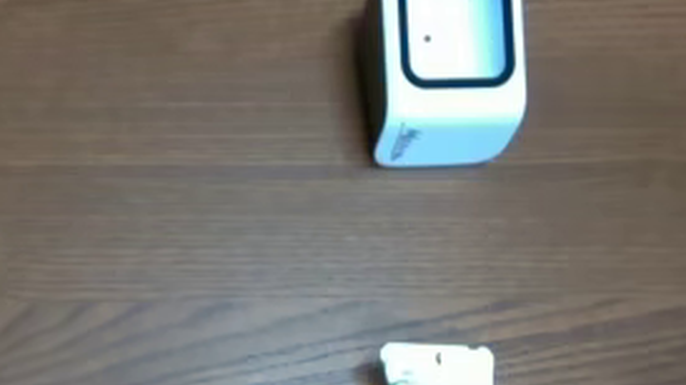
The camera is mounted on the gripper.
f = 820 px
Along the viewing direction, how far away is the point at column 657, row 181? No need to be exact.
59 cm.

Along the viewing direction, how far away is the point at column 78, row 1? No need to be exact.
55 cm.

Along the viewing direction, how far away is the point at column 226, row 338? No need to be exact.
48 cm.

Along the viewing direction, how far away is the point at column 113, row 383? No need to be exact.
45 cm.

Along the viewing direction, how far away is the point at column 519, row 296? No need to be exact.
53 cm.

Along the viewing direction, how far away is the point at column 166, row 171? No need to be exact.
52 cm.

